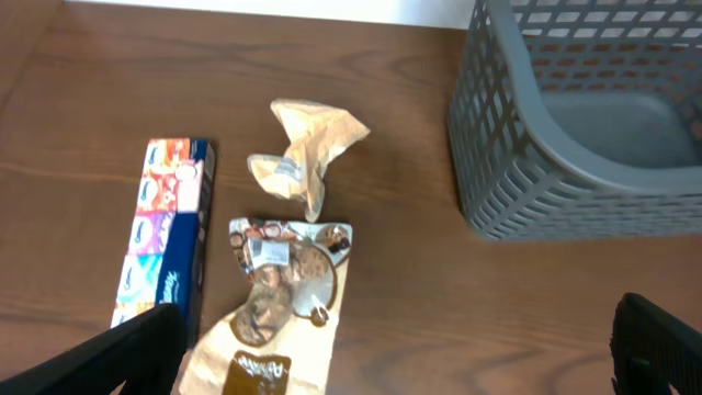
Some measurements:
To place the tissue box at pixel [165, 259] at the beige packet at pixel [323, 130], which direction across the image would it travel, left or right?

Right

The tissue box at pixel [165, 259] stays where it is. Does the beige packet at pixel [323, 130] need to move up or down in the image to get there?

Down

